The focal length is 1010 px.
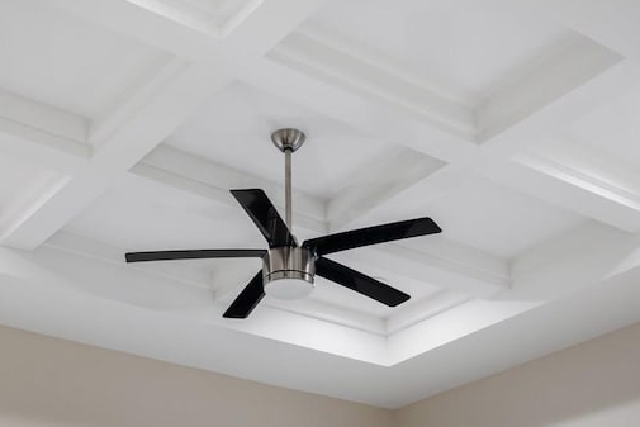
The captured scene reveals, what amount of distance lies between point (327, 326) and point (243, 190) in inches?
69.5

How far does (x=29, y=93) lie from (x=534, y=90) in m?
1.60

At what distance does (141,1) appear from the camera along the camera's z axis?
8.67 ft

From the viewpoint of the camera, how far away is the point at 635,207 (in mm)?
3689

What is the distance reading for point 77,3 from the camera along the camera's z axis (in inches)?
102

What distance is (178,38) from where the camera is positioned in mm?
2769

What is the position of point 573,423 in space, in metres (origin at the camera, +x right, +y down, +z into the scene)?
(1.12, 0.93, 4.49)

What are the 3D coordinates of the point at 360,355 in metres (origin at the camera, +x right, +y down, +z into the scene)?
(0.19, 0.68, 4.82)

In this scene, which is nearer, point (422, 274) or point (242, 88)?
point (242, 88)

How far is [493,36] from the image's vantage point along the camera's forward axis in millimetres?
2962

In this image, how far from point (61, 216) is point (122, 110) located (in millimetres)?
692

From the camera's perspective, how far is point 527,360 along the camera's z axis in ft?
15.7

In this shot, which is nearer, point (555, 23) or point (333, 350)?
point (555, 23)

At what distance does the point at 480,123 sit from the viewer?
3312 millimetres

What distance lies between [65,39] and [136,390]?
216cm

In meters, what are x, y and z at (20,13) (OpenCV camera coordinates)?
(-0.85, -0.57, 2.83)

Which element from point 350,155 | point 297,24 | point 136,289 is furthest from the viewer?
point 136,289

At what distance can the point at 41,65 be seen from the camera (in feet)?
10.1

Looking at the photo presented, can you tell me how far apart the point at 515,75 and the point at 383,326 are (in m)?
2.08

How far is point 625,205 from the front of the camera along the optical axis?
12.0ft

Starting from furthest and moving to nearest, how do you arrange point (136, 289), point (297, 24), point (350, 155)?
point (136, 289) → point (350, 155) → point (297, 24)

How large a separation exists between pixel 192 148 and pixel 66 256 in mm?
876
